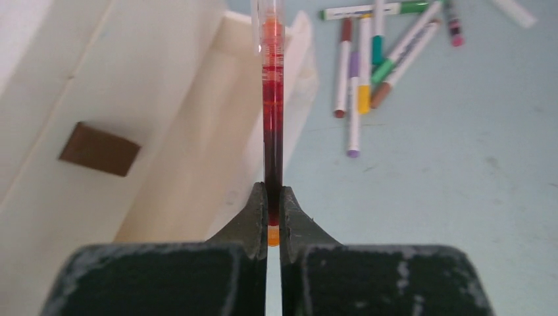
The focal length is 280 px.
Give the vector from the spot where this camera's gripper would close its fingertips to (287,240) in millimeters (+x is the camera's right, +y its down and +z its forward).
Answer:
(3, 5, -69)

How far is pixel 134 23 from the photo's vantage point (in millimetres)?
139

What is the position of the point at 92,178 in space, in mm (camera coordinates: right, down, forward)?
(-100, 10, 149)

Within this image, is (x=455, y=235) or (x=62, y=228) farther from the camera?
(x=455, y=235)

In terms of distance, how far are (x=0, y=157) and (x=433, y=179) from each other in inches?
12.92

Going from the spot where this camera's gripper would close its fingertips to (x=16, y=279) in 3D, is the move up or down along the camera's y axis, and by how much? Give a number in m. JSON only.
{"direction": "down", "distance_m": 0.041}

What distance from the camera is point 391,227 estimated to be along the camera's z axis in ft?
0.970

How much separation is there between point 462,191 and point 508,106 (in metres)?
0.103

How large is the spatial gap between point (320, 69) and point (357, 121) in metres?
0.083

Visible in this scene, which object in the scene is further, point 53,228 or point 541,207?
point 541,207

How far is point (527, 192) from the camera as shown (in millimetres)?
276

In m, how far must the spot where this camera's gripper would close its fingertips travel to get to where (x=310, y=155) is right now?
0.183

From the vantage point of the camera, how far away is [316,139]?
1.080 ft

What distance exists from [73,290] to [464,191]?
33.2 cm

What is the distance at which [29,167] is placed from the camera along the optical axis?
4.73 inches

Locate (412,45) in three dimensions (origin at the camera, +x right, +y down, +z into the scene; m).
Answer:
(0.149, -0.128, 0.317)

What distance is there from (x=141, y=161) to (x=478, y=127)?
0.320 m

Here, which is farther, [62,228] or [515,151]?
[515,151]

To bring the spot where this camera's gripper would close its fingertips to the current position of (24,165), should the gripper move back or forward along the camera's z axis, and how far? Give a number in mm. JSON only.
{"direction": "back", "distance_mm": 32}

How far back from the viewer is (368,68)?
31.7 cm

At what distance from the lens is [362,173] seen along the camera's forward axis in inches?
12.26

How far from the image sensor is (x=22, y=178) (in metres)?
0.119

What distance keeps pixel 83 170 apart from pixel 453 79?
0.348m

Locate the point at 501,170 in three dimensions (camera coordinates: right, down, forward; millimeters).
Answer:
(224, 12, 284)

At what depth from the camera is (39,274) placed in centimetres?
14.8
